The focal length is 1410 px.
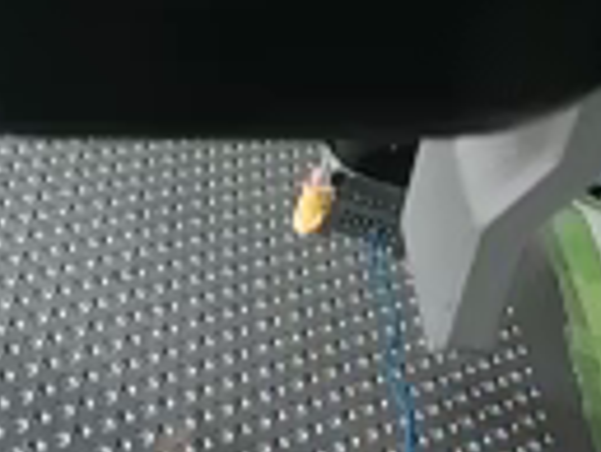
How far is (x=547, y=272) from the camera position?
97.1 cm

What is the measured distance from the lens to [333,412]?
0.735 metres

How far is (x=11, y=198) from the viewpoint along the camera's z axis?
76.2 centimetres

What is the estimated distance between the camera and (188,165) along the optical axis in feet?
2.873

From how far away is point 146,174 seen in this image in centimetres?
84.7

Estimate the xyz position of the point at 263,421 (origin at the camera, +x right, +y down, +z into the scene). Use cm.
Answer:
(-1.8, 9.7, 70.4)

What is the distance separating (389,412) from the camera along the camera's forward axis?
0.758 m

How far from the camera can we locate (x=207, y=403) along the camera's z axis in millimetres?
695

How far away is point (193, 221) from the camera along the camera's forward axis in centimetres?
82.7

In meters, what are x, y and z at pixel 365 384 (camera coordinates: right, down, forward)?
(0.034, 0.085, 0.769)

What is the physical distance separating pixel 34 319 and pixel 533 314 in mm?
357

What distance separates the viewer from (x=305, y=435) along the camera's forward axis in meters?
0.710

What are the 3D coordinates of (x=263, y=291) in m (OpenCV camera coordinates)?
(-0.021, 0.037, 0.799)
